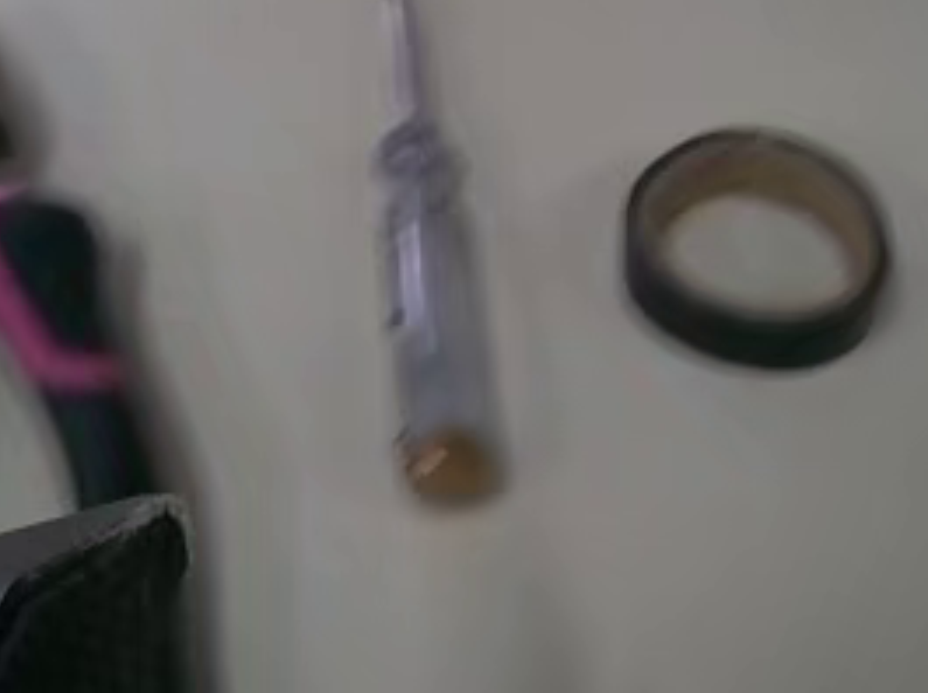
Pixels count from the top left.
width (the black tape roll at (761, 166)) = 41 millimeters
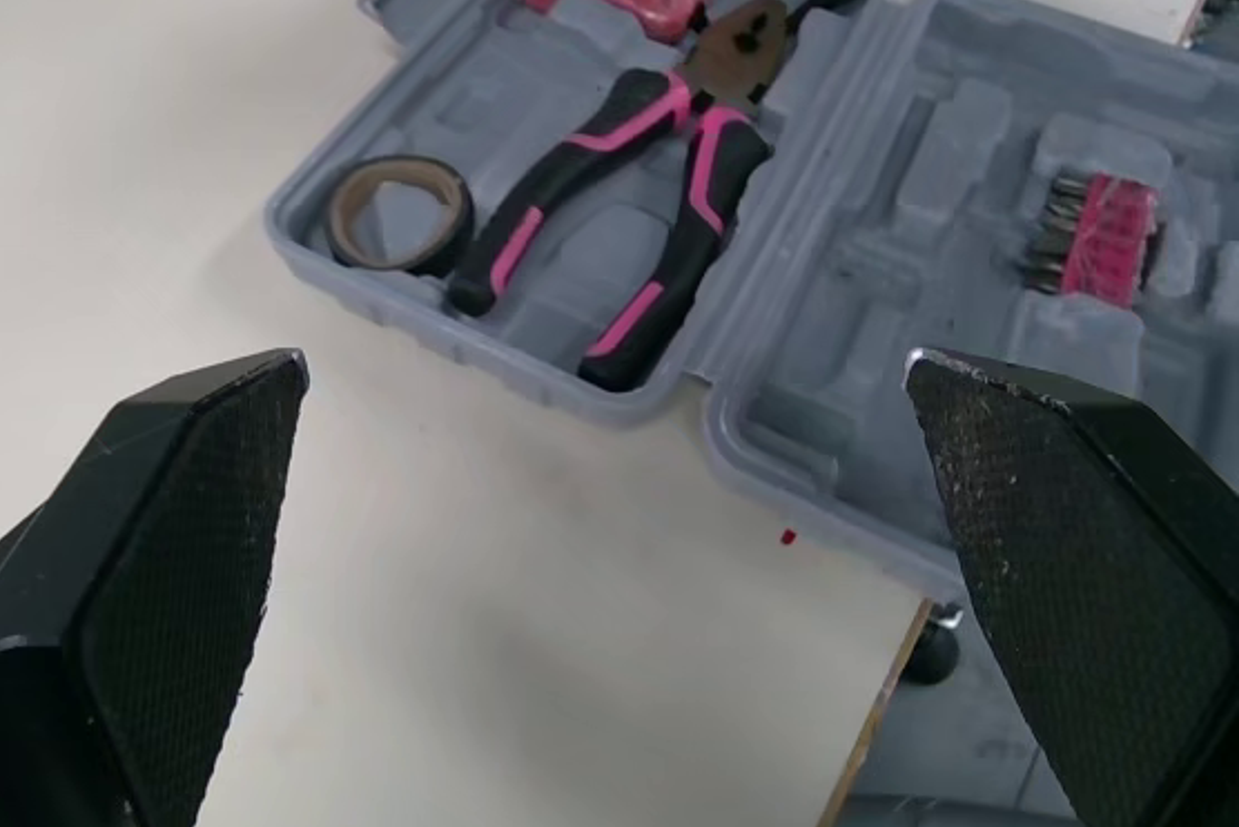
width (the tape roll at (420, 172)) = 41 millimeters
